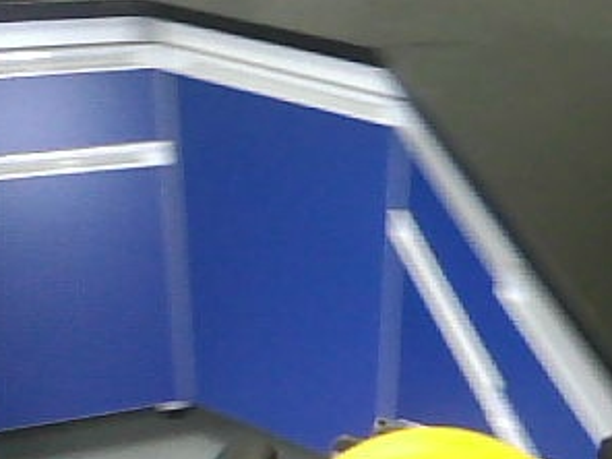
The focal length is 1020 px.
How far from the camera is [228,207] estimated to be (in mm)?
1510

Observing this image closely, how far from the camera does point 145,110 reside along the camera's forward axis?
1.498 m

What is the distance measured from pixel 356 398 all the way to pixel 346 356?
7.0cm

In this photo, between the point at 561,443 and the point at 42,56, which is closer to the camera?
the point at 561,443

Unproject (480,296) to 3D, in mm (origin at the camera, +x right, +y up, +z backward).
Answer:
(173, -67, -1007)

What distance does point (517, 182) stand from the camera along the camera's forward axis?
2.934 ft

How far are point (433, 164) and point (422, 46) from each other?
19.1 centimetres

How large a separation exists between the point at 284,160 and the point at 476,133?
451 mm

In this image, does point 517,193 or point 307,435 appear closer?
point 517,193

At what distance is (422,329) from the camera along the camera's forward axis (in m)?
1.247

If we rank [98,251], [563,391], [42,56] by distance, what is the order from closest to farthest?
[563,391], [42,56], [98,251]

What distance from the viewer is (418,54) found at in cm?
120.6

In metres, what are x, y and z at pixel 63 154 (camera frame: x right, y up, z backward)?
(-0.338, 0.105, -1.508)

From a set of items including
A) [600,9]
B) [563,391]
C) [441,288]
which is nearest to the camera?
[563,391]

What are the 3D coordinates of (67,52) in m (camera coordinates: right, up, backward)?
(-0.316, 0.237, -1.442)

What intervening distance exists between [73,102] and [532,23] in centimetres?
63.7

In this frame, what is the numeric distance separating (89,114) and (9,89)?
0.106 meters

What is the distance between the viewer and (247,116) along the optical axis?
4.644ft

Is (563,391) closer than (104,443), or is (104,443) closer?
(563,391)

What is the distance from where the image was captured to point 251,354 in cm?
161.3

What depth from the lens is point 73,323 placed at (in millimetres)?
1641

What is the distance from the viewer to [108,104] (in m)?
1.483

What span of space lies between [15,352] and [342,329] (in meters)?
0.524
